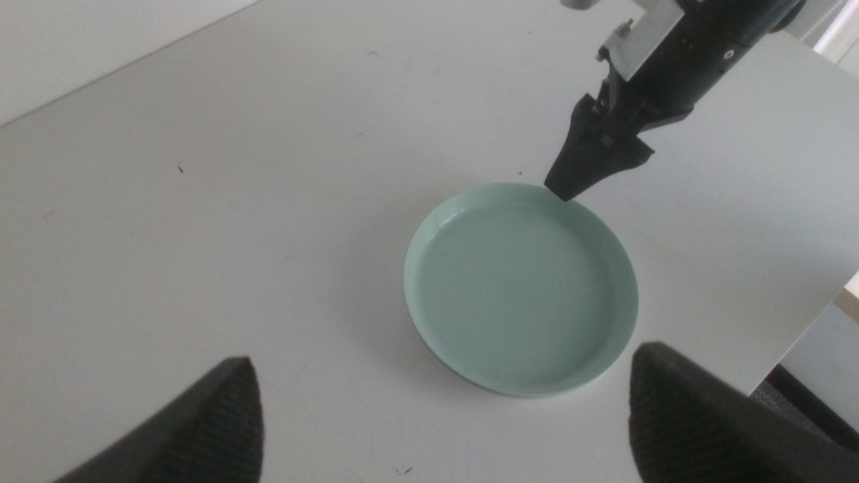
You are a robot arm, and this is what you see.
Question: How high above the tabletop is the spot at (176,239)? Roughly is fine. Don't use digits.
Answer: Zero millimetres.

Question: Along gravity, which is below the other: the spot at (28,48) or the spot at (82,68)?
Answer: The spot at (82,68).

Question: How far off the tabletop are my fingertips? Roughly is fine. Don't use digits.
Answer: Three hundred thirty-six millimetres.

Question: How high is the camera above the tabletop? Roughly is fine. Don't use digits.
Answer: Four hundred fifty-two millimetres.

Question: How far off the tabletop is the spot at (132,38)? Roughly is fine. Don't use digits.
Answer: Forty-four millimetres.

